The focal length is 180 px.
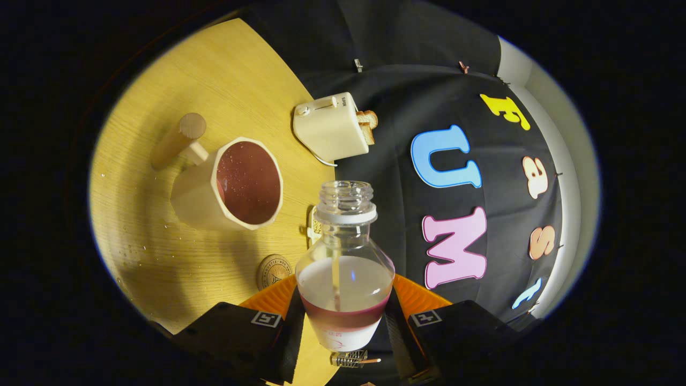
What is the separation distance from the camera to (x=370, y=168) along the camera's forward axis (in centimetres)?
71.9

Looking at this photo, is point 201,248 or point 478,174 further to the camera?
point 478,174

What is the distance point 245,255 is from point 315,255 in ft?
0.581

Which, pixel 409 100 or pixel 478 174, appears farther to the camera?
pixel 409 100

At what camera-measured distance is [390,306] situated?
88mm

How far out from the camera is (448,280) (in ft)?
1.883

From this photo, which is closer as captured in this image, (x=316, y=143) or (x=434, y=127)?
(x=316, y=143)

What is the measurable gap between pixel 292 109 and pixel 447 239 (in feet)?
2.533

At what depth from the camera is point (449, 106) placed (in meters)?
0.667

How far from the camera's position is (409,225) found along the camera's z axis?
651 millimetres

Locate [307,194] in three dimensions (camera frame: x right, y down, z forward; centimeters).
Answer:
(-10.5, -1.5, 44.8)

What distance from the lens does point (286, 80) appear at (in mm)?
439

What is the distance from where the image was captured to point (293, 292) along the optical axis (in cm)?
10.0

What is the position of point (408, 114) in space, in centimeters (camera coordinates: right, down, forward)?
(28.9, -46.9, 71.2)

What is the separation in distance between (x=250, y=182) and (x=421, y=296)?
0.193 metres

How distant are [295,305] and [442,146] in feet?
2.637

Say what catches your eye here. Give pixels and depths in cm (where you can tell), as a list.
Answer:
- wooden table [161, 96]
- black cloth wall [429, 80]: 71.0 cm
- cup held dark red juice [252, 185]: 16.7 cm
- cream toaster [329, 127]: 37.9 cm
- wooden peg [178, 141]
- clear plastic bottle [345, 257]

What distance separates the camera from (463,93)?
65.1 cm
